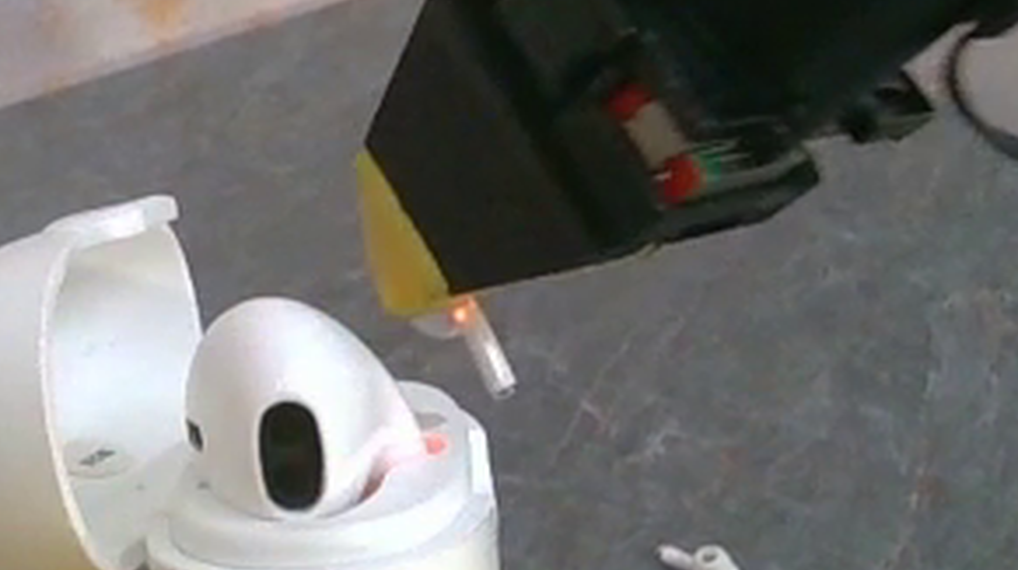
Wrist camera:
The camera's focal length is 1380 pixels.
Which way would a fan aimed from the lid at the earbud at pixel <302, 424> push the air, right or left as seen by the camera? right
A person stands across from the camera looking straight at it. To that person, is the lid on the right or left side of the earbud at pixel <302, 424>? right
